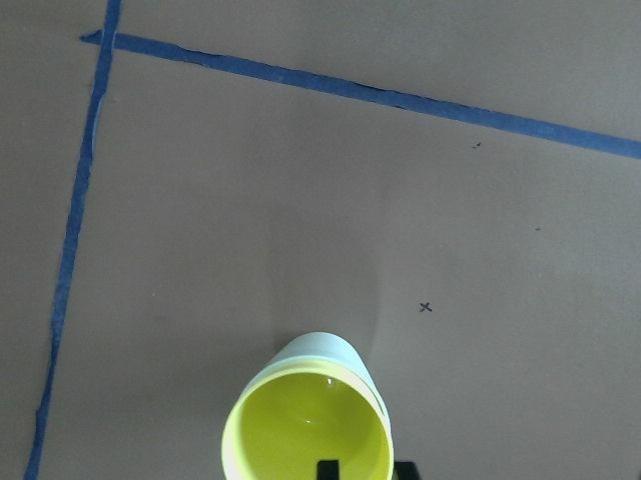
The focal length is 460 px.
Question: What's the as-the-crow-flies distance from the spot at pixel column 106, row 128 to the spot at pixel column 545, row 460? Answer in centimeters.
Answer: Roughly 35.9 centimeters

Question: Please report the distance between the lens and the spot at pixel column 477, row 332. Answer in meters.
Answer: Roughly 0.298 meters

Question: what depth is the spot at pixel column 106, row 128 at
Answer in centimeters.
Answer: Roughly 29.9 centimeters

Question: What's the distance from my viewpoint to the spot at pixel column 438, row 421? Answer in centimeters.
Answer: Roughly 30.4 centimeters

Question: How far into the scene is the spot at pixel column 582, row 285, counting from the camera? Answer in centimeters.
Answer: Roughly 29.2 centimeters

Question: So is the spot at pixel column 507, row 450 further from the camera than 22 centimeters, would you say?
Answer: Yes

